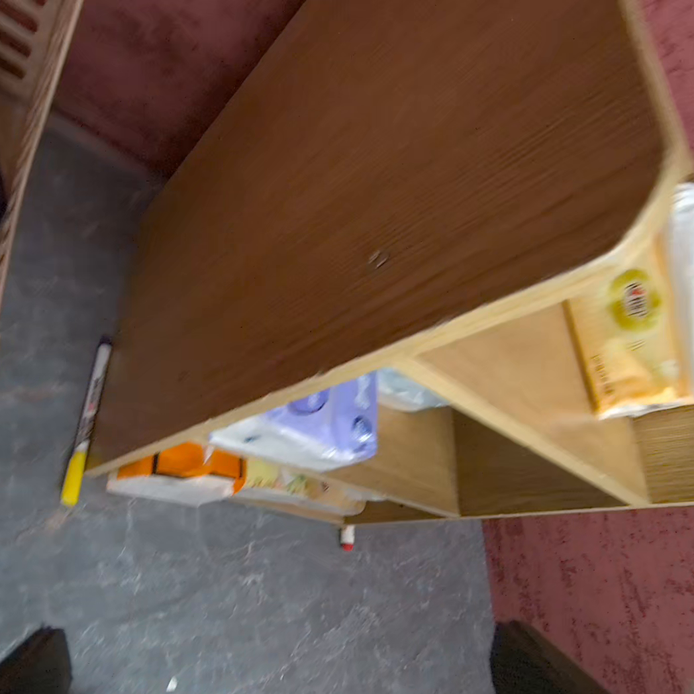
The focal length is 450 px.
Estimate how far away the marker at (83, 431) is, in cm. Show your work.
Real span ≈ 14.4 cm
Opposite edges: (67, 506), (104, 338)
Span in the image = √((104 − 67)² + (506 − 338)²) = 172 px
Depth = focal length × real span / span in the image = 450 × 14.4 / 172 = 37.7 cm
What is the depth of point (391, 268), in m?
0.160
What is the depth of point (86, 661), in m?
0.352
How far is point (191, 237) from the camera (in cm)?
33.2
